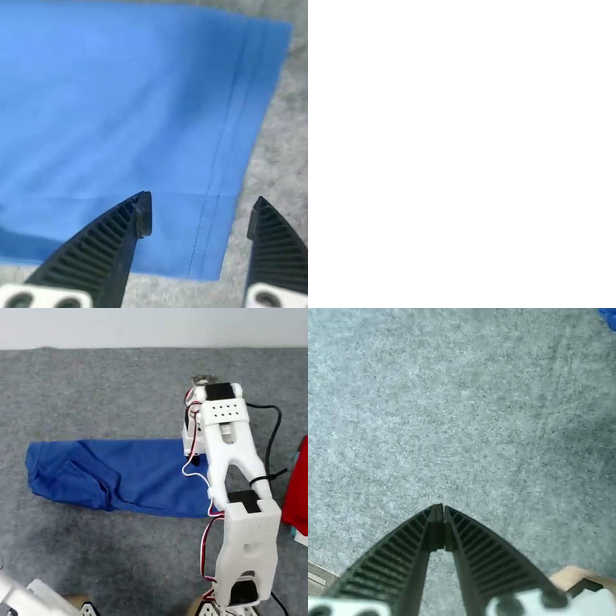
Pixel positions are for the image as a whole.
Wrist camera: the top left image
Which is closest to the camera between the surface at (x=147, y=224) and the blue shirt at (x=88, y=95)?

The surface at (x=147, y=224) is nearer.

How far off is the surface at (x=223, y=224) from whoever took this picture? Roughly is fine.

It's roughly 19 centimeters from the lens.

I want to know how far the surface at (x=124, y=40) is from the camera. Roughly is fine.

Approximately 14 centimeters.

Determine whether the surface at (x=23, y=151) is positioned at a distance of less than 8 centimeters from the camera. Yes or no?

No

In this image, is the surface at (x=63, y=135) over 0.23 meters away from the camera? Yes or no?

No

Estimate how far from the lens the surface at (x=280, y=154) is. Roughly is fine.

Roughly 16 centimeters.

